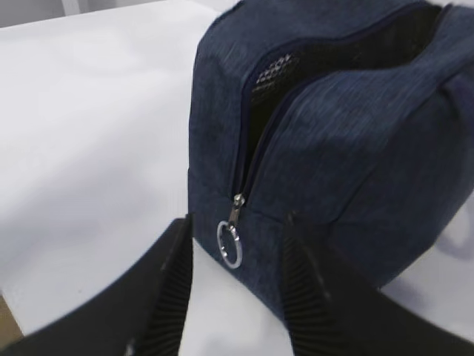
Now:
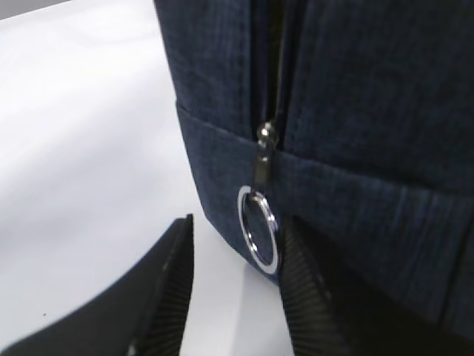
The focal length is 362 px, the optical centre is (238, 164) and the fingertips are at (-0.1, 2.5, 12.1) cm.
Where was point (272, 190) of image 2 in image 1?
[238, 225]
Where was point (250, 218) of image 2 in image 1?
[223, 238]
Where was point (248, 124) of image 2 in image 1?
[230, 192]
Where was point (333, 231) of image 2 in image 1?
[266, 248]
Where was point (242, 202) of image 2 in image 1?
[220, 229]
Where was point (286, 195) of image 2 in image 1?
[245, 228]
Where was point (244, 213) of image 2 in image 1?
[220, 235]
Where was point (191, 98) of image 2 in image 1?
[199, 173]
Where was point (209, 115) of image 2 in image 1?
[208, 183]
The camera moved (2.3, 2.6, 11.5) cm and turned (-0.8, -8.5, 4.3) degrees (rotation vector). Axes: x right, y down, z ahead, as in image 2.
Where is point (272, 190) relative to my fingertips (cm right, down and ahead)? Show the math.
Same point in image 1: (238, 225)
Lens distortion: small
Corrected for the turn = (238, 225) rotated by (0.8, 8.5, -4.3) degrees = (296, 218)
Parallax in y = 218 - 190 = 28 px
Pixels from centre = 218 - 164 = 54 px
Depth = (focal length * move down - pixels from centre * move ahead) / parallax = (362 * 2.6 - 54 * 11.5) / 28 = (941.2 - 621) / 28 = 320.2 / 28 = 11.4 cm
Right of the camera = (x - centre x) * depth / focal length = (272 - 238) * 11.4 / 362 = 1.1 cm
Down from the camera = (y - centre y) * depth / focal length = (190 - 164) * 11.4 / 362 = 0.8 cm
From the fingertips = (right, down, depth) - fingertips = (1.1, 0.8, 11.4) - (-0.1, 2.5, 12.1) = (1.2, -1.7, -0.7) cm
Between the fingers? no
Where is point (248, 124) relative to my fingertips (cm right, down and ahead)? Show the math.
Same point in image 1: (230, 192)
Lens distortion: small
Corrected for the turn = (230, 192) rotated by (0.8, 8.5, -4.3) degrees = (286, 186)
Parallax in y = 186 - 124 = 62 px
Pixels from centre = 186 - 164 = 22 px
Depth = (focal length * move down - pixels from centre * move ahead) / parallax = (362 * 2.6 - 22 * 11.5) / 62 = (941.2 - 253) / 62 = 688.2 / 62 = 11.1 cm
Right of the camera = (x - centre x) * depth / focal length = (248 - 238) * 11.1 / 362 = 0.3 cm
Down from the camera = (y - centre y) * depth / focal length = (124 - 164) * 11.1 / 362 = -1.2 cm
From the fingertips = (right, down, depth) - fingertips = (0.3, -1.2, 11.1) - (-0.1, 2.5, 12.1) = (0.4, -3.7, -1.0) cm
Between the fingers? no
